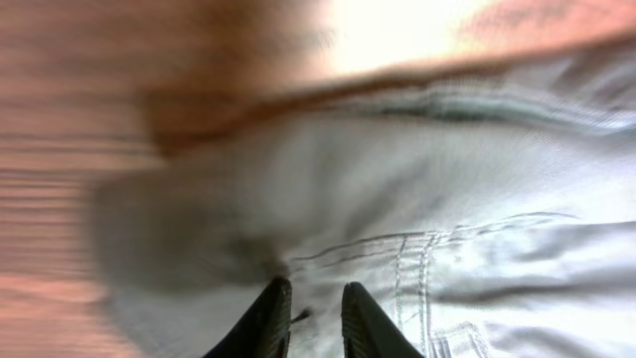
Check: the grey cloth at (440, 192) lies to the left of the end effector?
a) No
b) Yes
a) No

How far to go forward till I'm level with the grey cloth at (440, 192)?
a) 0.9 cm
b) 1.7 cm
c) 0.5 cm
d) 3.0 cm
d) 3.0 cm

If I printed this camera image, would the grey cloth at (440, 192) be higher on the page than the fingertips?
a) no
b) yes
b) yes

